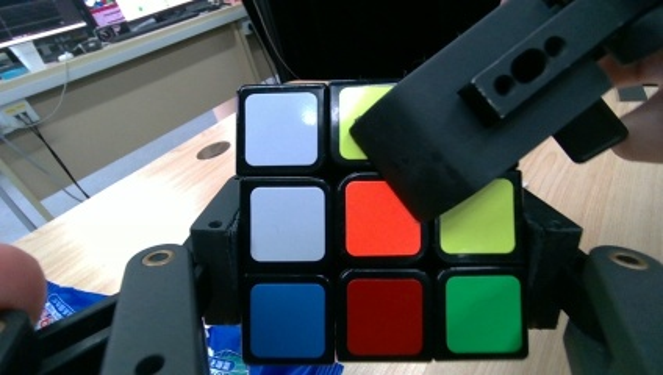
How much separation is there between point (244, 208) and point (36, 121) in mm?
1558

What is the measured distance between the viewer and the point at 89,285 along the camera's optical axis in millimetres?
297

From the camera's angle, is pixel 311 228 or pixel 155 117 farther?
pixel 155 117

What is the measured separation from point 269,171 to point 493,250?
0.165ft

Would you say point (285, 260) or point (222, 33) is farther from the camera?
point (222, 33)

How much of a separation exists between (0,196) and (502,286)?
1.747 meters

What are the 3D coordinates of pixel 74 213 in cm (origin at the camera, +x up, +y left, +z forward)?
(-3.2, 31.9, 41.8)

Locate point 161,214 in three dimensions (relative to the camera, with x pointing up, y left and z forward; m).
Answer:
(-0.030, 0.183, 0.365)

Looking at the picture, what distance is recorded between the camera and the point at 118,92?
1.400m

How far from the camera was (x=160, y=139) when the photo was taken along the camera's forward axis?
1567 mm

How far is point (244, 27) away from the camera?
1.770 metres

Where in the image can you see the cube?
(374, 227)

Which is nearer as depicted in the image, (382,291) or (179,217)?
(382,291)

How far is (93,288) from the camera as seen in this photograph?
292mm

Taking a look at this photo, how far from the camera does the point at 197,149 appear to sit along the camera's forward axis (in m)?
0.495

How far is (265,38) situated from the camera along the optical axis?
1.468 m

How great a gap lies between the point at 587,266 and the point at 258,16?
159.4 centimetres

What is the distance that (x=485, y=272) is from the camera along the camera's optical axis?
7.0 centimetres
